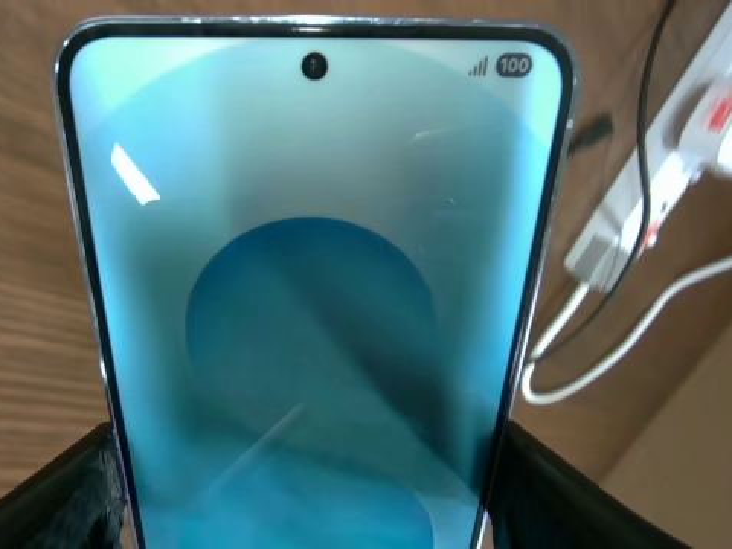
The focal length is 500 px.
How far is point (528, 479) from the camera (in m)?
0.07
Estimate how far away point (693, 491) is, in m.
0.60
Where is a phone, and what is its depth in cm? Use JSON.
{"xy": [314, 154], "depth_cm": 7.0}
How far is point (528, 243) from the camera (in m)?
0.07
